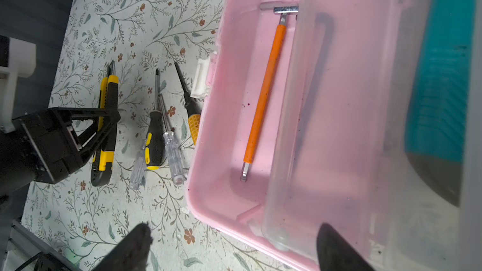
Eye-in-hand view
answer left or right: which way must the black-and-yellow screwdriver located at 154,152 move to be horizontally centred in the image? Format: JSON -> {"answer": "right"}
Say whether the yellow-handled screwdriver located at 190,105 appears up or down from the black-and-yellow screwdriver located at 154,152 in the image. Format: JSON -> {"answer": "up"}
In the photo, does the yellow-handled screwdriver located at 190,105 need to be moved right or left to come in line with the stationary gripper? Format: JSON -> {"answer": "right"}
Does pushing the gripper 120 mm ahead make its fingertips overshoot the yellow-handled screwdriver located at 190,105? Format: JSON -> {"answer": false}
